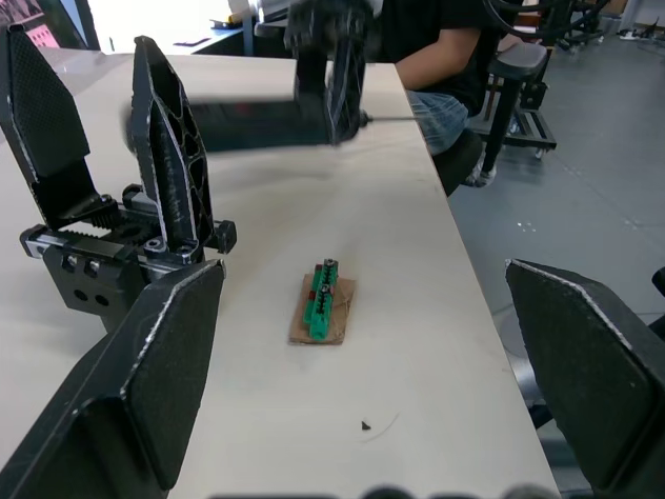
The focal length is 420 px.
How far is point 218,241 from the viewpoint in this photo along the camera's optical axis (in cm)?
18.3

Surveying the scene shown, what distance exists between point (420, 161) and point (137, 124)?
265 millimetres

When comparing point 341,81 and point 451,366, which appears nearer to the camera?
point 451,366

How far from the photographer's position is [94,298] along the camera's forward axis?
6.50 inches

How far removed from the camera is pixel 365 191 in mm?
317

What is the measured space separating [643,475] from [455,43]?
3.340ft

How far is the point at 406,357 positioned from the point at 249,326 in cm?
7.7

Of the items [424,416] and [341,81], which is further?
[341,81]

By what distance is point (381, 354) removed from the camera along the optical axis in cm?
19.7

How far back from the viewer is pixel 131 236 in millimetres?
180

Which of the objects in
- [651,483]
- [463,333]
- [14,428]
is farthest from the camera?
[463,333]

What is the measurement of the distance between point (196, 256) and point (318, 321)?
0.067 meters

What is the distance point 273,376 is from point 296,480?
1.82 inches

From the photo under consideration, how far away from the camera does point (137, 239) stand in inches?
6.89

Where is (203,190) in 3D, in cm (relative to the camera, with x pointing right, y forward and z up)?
(-5.1, 16.5, 2.4)

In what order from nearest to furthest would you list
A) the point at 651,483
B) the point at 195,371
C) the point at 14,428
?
the point at 651,483
the point at 195,371
the point at 14,428

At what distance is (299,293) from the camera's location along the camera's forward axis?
0.227 metres

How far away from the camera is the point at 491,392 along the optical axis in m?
0.182

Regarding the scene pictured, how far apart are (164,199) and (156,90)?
0.128ft

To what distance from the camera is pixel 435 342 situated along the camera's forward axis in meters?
0.203

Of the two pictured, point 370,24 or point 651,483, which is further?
point 370,24

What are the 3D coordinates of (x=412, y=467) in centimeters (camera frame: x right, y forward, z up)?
(3.0, 15.5, -8.2)

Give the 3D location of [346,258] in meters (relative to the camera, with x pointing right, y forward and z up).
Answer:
(0.009, 0.252, -0.005)
